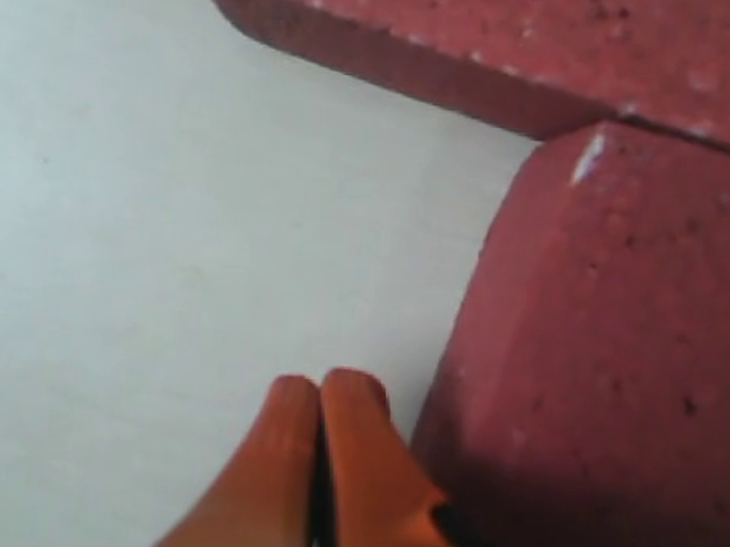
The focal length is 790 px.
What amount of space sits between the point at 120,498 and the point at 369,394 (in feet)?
0.227

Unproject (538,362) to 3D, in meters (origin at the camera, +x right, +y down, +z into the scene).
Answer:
(0.022, 0.011, 0.105)

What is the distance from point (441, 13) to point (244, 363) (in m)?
0.078

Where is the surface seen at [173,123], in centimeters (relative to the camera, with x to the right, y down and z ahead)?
(-3.6, -2.8, 14.5)

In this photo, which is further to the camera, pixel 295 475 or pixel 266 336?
pixel 266 336

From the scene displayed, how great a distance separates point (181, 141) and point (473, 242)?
0.057m

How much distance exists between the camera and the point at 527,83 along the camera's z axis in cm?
10.1

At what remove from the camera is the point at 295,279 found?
14.7 centimetres

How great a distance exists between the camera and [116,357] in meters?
0.149

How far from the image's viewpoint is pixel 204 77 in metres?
0.144

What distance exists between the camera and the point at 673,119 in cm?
9.9

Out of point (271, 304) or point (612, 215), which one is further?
point (271, 304)

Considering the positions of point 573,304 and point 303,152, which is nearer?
point 573,304

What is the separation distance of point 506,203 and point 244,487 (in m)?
0.076

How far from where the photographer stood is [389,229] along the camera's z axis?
14.6 cm

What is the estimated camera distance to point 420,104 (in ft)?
0.470

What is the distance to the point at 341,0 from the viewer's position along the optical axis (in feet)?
0.320

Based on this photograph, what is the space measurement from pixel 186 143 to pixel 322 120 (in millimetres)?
26

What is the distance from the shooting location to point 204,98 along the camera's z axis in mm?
144

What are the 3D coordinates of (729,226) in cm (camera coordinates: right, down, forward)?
(4.5, -0.6, 10.1)

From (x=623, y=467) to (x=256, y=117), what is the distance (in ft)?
0.280
